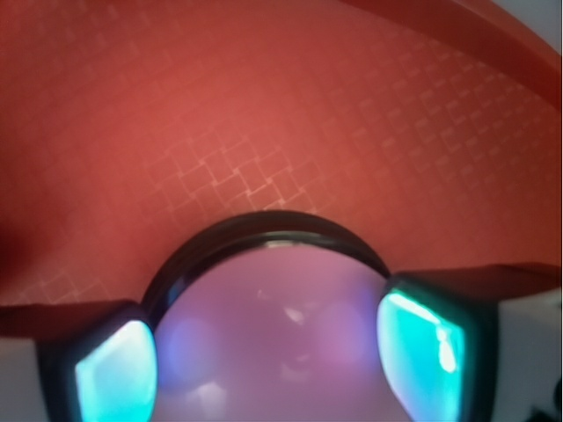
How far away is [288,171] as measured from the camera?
0.348 feet

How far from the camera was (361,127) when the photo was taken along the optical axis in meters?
0.111

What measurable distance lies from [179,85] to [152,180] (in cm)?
3.4

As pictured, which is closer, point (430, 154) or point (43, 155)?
point (43, 155)

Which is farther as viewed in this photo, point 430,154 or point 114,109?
point 430,154

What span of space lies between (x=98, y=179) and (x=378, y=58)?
0.374ft

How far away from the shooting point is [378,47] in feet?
0.366

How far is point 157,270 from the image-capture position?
99 mm

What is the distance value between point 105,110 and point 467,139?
143mm

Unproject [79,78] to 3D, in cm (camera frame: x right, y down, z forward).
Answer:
(-6.4, -4.6, 9.3)

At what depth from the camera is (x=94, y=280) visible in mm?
95

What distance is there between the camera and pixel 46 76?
3.60 inches

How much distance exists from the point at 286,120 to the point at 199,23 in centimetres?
4.7

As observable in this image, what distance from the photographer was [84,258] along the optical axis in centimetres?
9.5

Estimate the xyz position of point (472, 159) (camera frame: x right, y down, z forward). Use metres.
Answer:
(0.088, -0.024, 0.120)

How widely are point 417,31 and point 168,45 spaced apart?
0.100 metres

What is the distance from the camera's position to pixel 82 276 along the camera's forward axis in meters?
0.095

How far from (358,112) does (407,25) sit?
0.045 metres

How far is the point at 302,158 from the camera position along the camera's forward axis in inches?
4.21

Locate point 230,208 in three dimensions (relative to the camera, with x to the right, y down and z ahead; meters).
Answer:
(-0.013, -0.002, 0.103)
